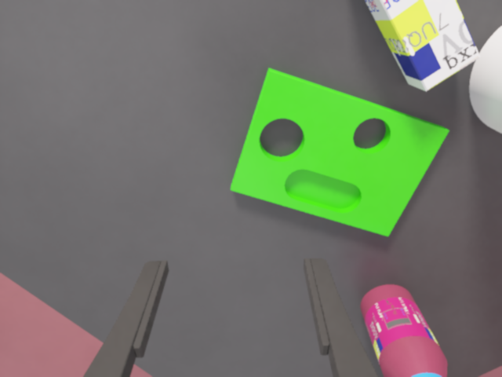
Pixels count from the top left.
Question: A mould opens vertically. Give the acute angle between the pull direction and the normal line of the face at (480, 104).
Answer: 88 deg

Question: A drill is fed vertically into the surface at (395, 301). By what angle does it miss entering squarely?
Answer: 90 deg

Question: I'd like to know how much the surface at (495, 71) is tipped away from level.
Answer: 88 deg

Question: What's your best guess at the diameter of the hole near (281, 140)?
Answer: 30mm

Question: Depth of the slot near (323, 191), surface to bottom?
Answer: 7mm

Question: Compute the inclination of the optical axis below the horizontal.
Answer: 65 deg

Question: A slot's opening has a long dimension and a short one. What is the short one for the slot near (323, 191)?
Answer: 24mm

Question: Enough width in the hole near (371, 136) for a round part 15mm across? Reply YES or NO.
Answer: YES

